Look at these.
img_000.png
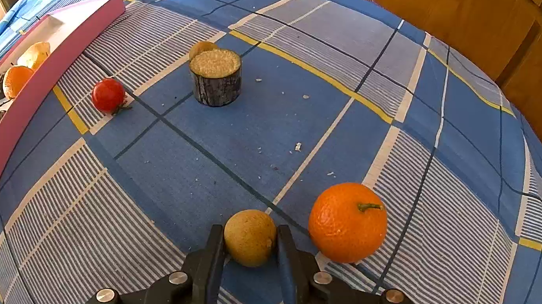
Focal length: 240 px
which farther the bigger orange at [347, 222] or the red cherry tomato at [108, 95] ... the red cherry tomato
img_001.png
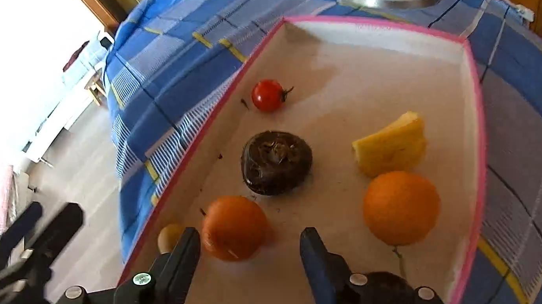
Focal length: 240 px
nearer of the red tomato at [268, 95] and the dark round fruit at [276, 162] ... the dark round fruit
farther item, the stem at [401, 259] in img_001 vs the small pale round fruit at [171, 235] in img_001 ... the small pale round fruit
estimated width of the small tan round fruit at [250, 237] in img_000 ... 2 centimeters
